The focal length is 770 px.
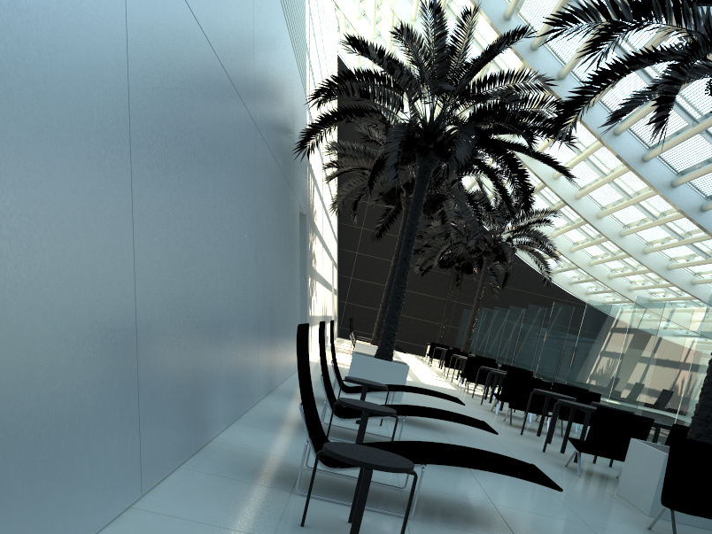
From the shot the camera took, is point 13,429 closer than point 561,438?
Yes

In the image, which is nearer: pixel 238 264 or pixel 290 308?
pixel 238 264

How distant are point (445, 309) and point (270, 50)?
81.9 feet

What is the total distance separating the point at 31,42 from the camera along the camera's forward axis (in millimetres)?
3183

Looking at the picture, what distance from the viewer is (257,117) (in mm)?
9727

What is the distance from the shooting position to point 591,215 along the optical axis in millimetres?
25796

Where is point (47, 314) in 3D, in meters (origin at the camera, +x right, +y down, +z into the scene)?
(-1.25, 0.19, 3.15)

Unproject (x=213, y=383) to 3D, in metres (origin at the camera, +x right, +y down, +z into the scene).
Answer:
(-1.22, 0.98, 6.54)

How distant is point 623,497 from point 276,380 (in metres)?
5.26

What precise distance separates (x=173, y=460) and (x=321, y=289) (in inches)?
740

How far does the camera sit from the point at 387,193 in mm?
19424

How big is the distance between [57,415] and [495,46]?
10.9 metres

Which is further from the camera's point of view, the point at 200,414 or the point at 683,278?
the point at 683,278

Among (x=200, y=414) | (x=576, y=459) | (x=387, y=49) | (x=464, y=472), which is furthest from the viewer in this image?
(x=387, y=49)

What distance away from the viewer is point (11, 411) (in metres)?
2.76

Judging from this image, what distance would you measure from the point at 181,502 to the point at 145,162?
201 centimetres

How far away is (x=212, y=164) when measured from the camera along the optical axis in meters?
6.78

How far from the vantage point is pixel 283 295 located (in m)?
12.5

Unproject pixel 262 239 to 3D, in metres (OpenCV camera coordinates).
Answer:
(-1.18, -0.33, 9.99)

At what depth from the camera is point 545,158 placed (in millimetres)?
13961

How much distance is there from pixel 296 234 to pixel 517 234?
13901mm

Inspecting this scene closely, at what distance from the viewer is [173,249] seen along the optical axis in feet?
17.4

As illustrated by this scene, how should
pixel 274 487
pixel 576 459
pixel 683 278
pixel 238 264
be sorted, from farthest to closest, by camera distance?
pixel 683 278 > pixel 576 459 > pixel 238 264 > pixel 274 487
